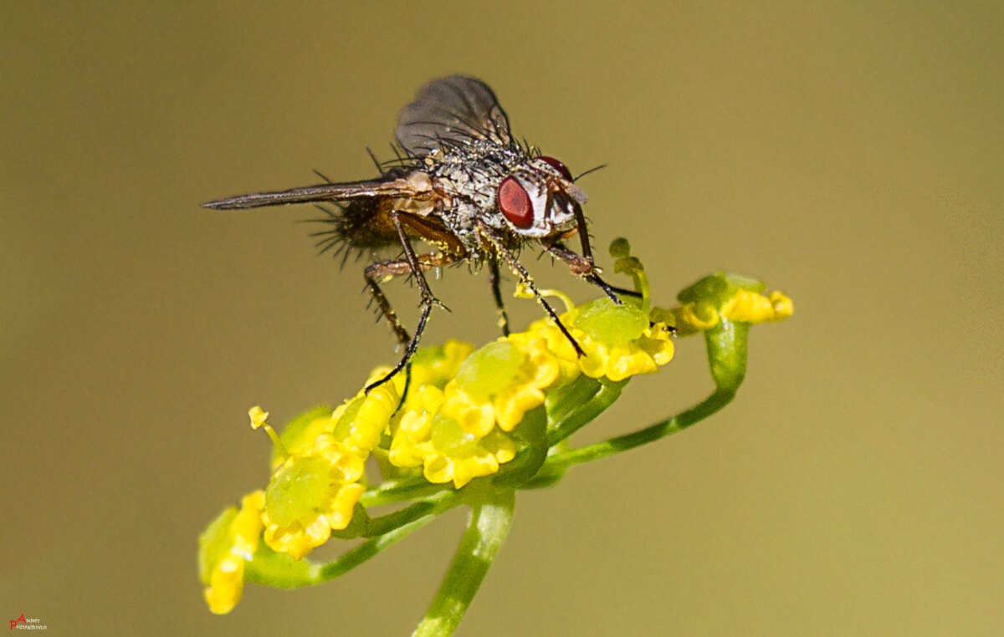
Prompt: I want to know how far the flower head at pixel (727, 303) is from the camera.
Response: 3.2 centimeters

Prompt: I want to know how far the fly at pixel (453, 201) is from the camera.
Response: 3.6 centimeters

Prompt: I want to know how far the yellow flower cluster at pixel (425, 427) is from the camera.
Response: 3.0 centimeters

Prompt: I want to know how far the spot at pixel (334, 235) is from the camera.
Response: 4.0 centimeters

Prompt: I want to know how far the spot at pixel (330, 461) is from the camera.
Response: 3.0 centimeters

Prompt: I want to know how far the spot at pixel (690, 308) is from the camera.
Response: 3.2 centimeters

